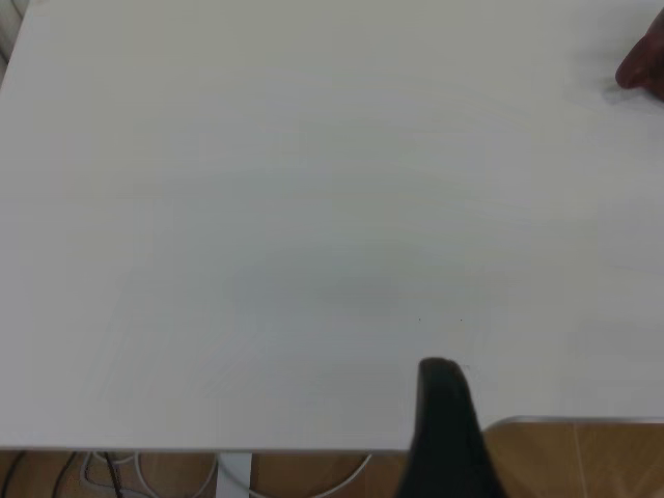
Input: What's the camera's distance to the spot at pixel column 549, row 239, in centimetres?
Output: 51.4 centimetres
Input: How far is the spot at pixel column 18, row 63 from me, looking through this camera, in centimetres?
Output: 60.1 centimetres
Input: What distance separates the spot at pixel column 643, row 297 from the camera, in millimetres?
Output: 491 millimetres
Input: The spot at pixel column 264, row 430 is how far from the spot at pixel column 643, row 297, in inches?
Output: 11.9 inches
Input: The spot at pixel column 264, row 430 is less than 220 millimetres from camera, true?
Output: nope
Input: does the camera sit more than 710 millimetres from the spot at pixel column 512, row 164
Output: nope
